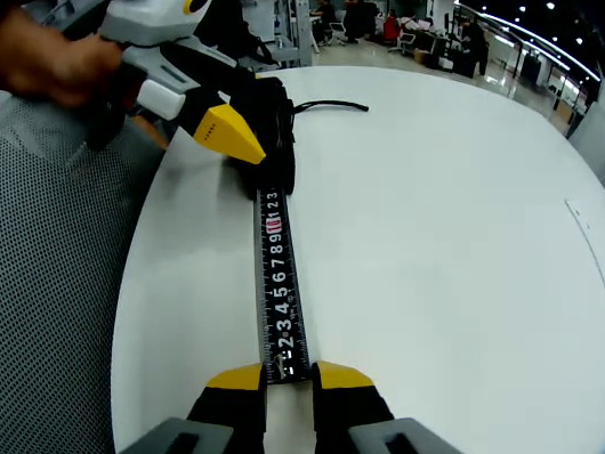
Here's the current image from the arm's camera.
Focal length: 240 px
The case at x=264, y=116 sits deeper in the scene than the numbered blade at x=277, y=289, by 0.031 meters.
Pixel x=280, y=359 sits 0.104 meters from the camera.
The camera sees pixel x=228, y=341 at a depth of 0.128 meters.
The z-distance from the camera to pixel x=276, y=229 is 0.161 meters.
From the viewpoint of this photo, pixel x=95, y=301 is 0.141 meters away.
Of pixel x=376, y=211 and pixel x=371, y=306, the shallower in depth is pixel x=371, y=306.
